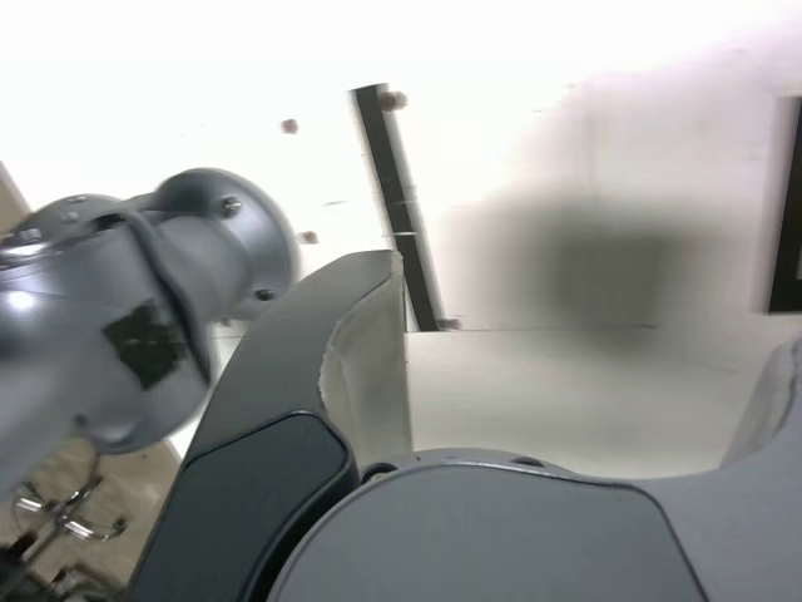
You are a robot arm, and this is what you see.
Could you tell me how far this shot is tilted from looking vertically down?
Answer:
Around 36°.
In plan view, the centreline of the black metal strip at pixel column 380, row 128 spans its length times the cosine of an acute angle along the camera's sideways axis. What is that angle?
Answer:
Around 75°.
